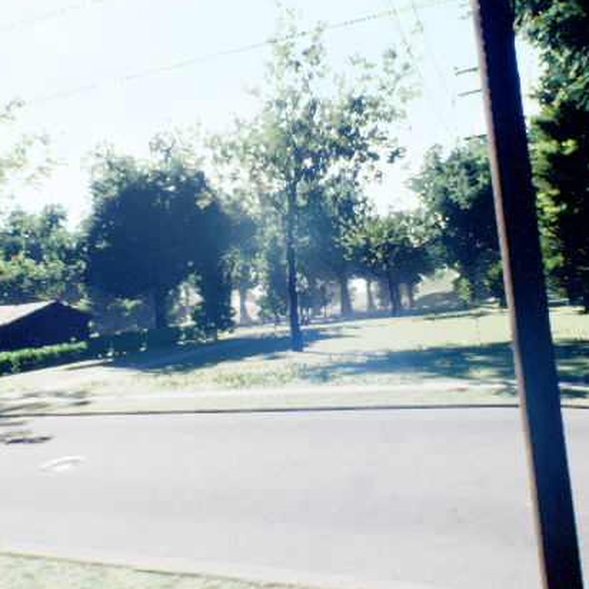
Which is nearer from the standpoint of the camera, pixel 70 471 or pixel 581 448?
pixel 581 448

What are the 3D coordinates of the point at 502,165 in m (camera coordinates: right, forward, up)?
(1.24, 2.66, 0.77)

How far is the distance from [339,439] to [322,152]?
28.9 m

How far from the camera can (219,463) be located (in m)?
10.5

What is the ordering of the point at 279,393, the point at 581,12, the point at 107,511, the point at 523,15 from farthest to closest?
1. the point at 523,15
2. the point at 581,12
3. the point at 279,393
4. the point at 107,511

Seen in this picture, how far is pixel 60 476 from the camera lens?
35.6 feet

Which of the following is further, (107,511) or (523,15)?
(523,15)

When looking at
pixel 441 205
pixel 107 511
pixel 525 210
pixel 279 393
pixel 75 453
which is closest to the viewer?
pixel 525 210

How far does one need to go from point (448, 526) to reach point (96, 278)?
57111mm

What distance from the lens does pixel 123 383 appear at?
86.5ft

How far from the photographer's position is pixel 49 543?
7559mm

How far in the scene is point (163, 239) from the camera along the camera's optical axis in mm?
55290

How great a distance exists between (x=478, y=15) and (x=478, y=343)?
2721 cm

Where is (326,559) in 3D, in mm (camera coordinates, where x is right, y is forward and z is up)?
(435, 6147, -3513)

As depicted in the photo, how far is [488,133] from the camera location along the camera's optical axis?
2.71 metres

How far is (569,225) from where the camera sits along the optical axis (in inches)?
1697

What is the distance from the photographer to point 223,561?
642cm

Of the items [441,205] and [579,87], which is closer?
[579,87]

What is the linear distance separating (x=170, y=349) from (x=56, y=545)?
4552 centimetres

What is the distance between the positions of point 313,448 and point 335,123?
2645cm

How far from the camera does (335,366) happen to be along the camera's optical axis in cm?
2422

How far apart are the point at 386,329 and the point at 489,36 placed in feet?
152

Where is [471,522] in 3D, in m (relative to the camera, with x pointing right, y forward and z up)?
(2.55, 6.59, -3.28)
